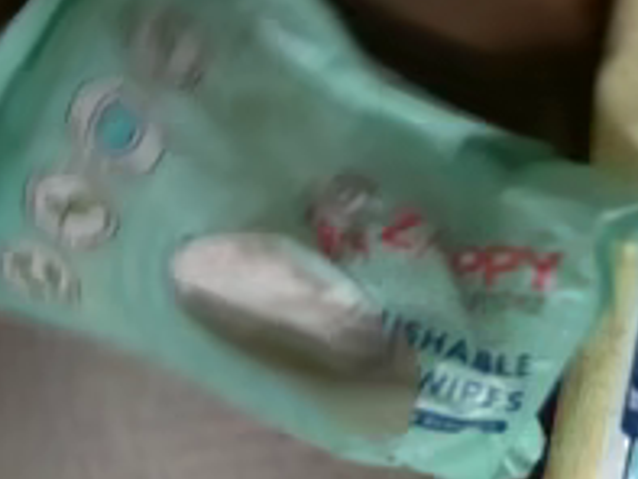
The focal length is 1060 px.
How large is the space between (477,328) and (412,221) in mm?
19

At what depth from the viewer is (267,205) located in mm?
157

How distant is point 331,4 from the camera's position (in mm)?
177

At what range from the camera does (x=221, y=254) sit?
15.7 cm

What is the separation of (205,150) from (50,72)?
1.01 inches

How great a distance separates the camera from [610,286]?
0.172 m

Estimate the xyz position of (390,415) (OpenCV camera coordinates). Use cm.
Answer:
(1.1, 2.7, 16.0)

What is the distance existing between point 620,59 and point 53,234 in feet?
0.298

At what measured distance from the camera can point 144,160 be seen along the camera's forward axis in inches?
6.16

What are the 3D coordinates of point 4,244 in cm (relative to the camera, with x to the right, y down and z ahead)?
(-4.6, 0.1, 15.8)

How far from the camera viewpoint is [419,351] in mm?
158

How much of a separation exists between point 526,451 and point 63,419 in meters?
0.084

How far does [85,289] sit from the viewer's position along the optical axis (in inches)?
6.26

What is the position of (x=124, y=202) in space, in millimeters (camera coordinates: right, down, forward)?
(-28, -6, 157)

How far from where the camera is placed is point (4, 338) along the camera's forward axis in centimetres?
19.0

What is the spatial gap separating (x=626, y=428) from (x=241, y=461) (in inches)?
2.88

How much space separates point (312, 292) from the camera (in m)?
0.157

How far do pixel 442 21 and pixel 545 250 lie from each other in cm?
4.7
